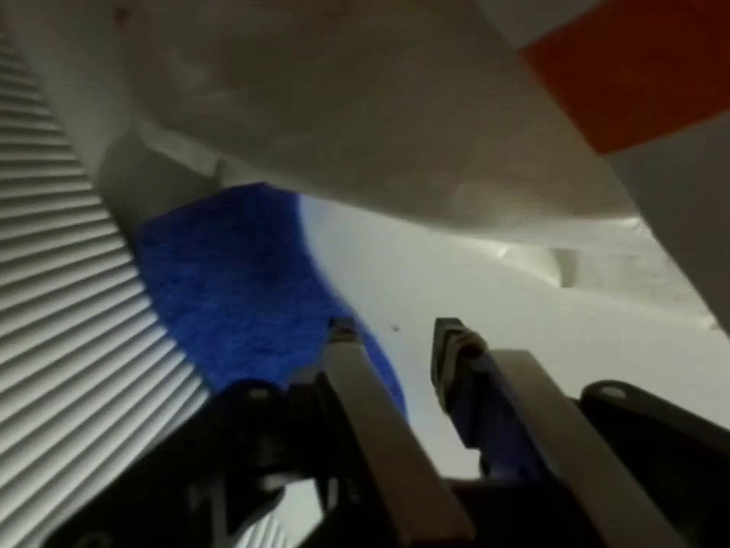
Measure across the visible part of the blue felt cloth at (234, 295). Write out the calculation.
Actual span ~ 6.0 cm
Edge pixels: (165, 326), (312, 261)
Apparent span = sqrt((312 - 165)**2 + (326 - 261)**2) = 161 px
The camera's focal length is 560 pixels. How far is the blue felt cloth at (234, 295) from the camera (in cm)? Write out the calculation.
Distance = focal length * actual span / apparent span = 560 * 6.0 / 161 = 20.9 cm
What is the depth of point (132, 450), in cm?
17.7
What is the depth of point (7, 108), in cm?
19.3
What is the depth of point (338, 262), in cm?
20.7
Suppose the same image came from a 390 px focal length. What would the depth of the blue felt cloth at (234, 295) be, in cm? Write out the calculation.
Distance = focal length * actual span / apparent span = 390 * 6.0 / 161 = 14.5 cm
